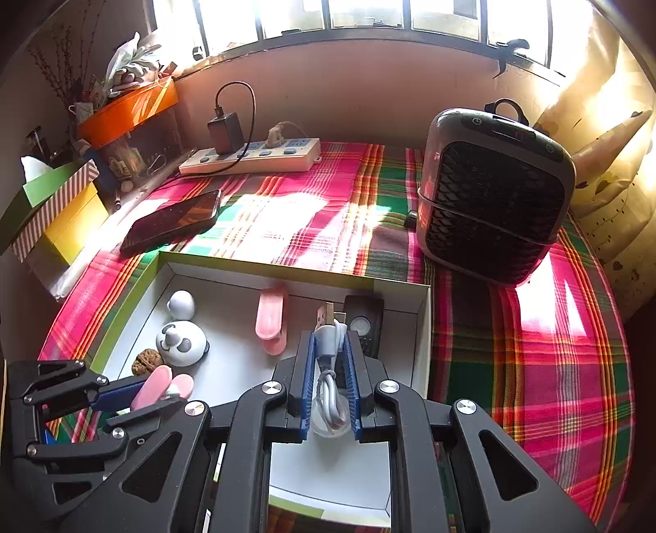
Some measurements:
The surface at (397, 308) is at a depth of 178 mm.
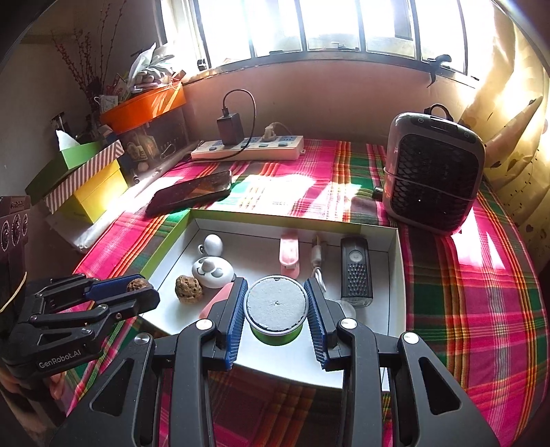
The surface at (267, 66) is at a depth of 419 mm.
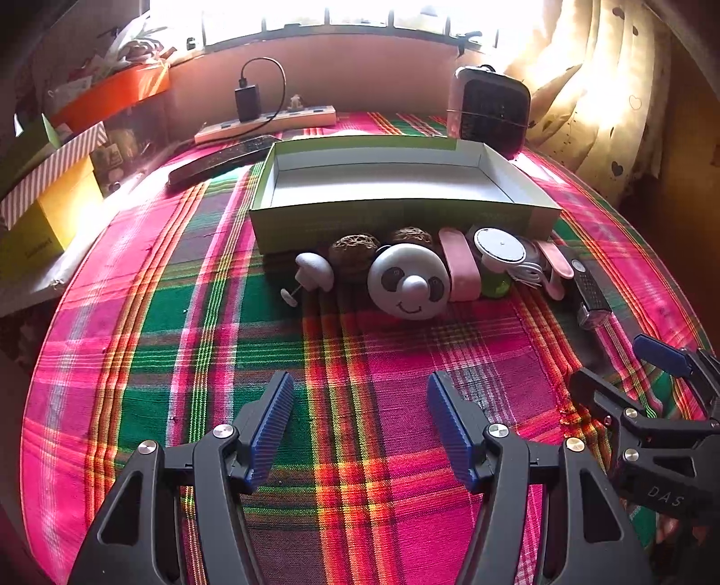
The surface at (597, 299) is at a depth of 134 mm.
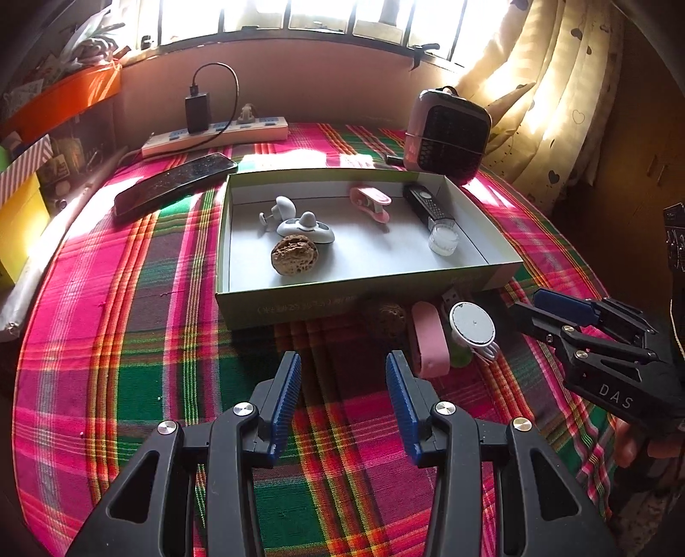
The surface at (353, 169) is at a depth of 247 mm.
